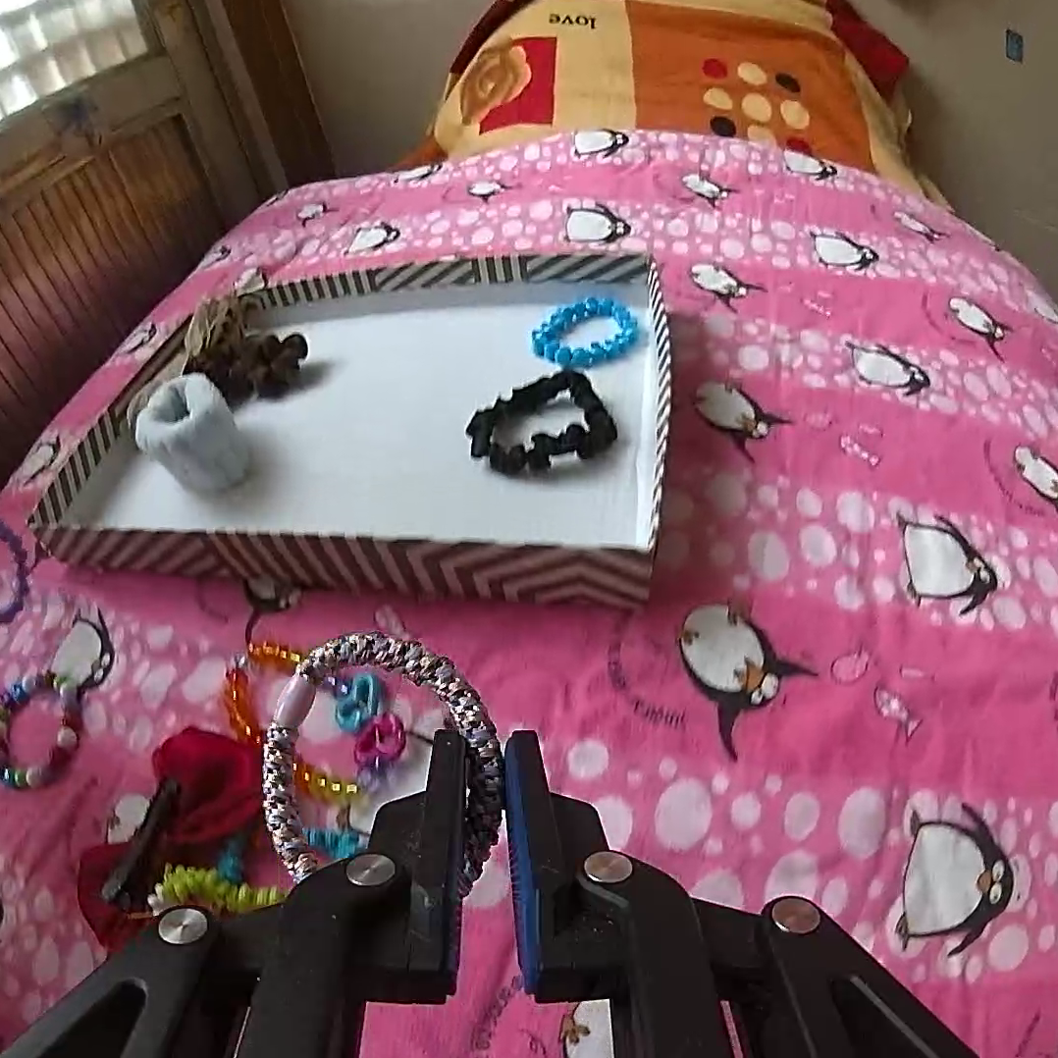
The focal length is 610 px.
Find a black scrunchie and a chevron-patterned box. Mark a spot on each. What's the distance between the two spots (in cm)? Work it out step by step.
Black scrunchie: at (588, 438), depth ≈ 25.6 cm
Chevron-patterned box: at (588, 526), depth ≈ 24.5 cm
Gap across the image ≈ 4.1 cm
Depth gap = 25.6 - 24.5 = 1.1 cm
Straight-line distance = √(gap across the image² + depth gap²) = √(4.1² + 1.1²) = 4.2 cm
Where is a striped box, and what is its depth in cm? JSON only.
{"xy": [484, 570], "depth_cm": 21.6}
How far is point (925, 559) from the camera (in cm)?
20.6
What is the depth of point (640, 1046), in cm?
4.9
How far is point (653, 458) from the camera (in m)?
0.244
